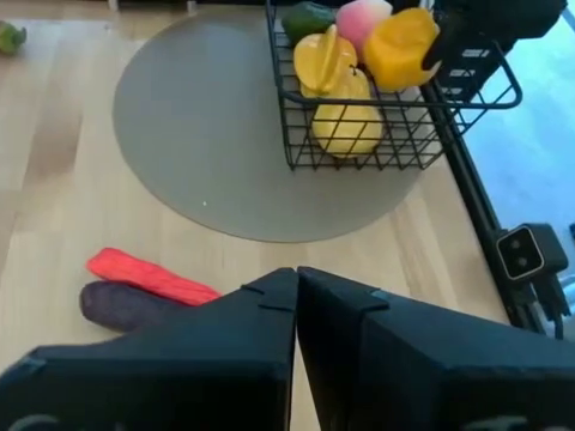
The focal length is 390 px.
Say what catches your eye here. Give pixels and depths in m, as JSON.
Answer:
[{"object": "red chili", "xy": [150, 274], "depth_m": 0.332}]

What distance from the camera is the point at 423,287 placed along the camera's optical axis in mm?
392

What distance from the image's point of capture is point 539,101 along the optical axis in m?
1.902

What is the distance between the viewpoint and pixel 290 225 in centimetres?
40.4

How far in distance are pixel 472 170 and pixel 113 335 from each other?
1.410ft

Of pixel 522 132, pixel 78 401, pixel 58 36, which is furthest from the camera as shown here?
pixel 522 132

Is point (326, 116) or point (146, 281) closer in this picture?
point (146, 281)

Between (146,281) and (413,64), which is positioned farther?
(413,64)

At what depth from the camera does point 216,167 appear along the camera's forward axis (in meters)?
0.426

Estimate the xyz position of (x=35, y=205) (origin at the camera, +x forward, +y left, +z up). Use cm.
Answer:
(37.1, 25.4, 1.0)

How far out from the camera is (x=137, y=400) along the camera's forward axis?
3.8cm

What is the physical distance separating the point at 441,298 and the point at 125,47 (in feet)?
1.602

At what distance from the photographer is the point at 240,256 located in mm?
379

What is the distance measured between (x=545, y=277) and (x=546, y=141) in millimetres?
1708

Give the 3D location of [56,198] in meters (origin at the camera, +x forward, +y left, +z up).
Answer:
(0.378, 0.235, 0.018)

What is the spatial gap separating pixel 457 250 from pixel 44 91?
19.84 inches

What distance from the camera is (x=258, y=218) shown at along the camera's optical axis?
402 millimetres

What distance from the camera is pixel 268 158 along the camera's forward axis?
443 millimetres
